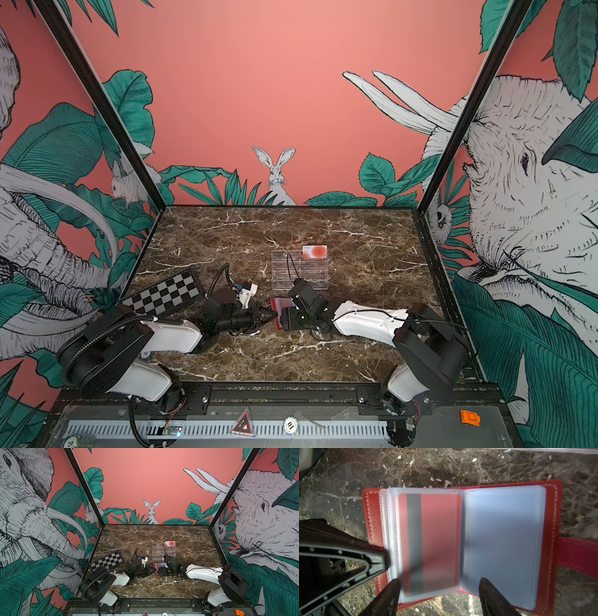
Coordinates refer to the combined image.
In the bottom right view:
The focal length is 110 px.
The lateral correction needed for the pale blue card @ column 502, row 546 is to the right.
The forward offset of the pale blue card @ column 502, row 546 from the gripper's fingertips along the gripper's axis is 0.6 in.
